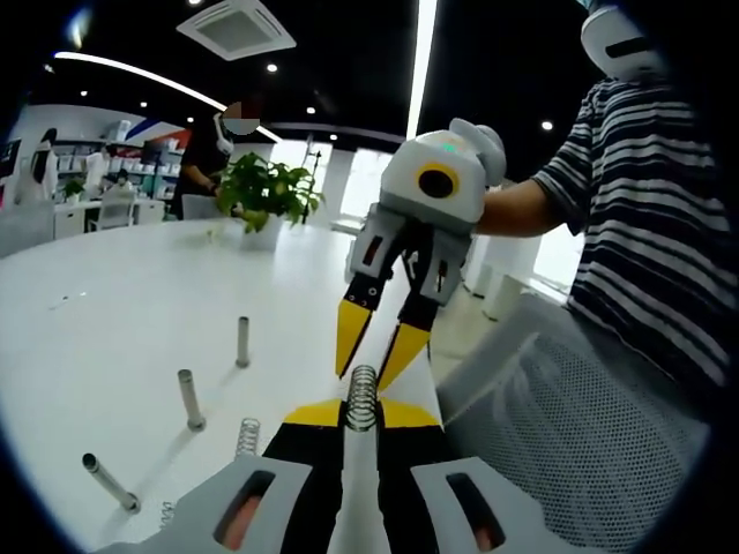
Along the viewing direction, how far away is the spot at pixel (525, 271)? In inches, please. 146.3 in
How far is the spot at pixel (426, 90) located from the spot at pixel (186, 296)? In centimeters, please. 362.0 cm
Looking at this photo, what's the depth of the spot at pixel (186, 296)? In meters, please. 0.335 m
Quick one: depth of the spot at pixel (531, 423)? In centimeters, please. 18.2 cm
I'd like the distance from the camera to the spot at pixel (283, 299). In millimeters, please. 436 mm
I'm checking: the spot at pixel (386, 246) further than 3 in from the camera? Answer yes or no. yes
